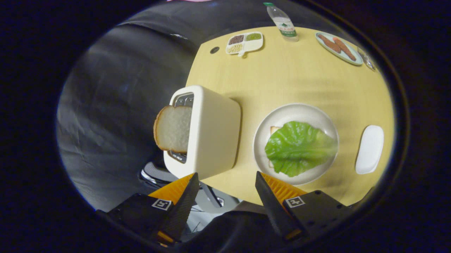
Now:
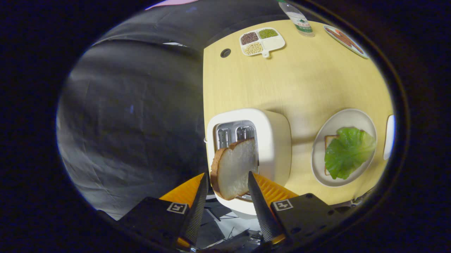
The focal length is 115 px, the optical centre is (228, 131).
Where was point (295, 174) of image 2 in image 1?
[241, 159]
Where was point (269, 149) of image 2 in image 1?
[198, 116]
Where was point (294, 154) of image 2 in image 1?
[242, 139]
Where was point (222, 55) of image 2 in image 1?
[211, 51]
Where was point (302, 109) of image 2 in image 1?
[257, 100]
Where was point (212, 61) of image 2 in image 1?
[202, 55]
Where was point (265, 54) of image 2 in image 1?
[240, 54]
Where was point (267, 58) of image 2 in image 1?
[243, 57]
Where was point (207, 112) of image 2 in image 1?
hidden
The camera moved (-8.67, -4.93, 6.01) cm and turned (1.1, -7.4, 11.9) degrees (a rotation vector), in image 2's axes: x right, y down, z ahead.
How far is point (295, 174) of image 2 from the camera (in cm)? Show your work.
In image 1: (241, 159)
Lens distortion: too large to triangulate
Depth by eye ≈ 25.7 cm
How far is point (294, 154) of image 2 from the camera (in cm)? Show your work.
In image 1: (242, 139)
Lens distortion: too large to triangulate
Depth by eye ≈ 26.1 cm
